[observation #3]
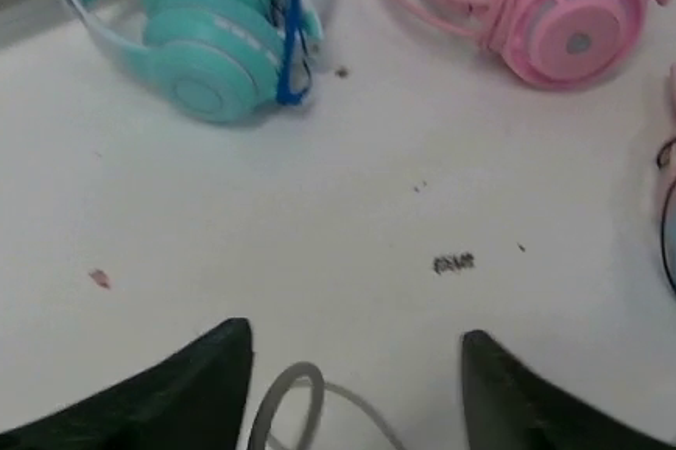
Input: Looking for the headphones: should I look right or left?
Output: Right.
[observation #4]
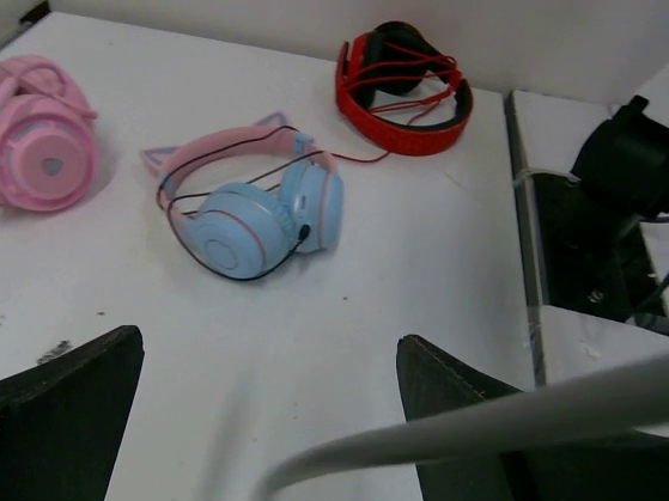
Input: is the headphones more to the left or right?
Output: Left.
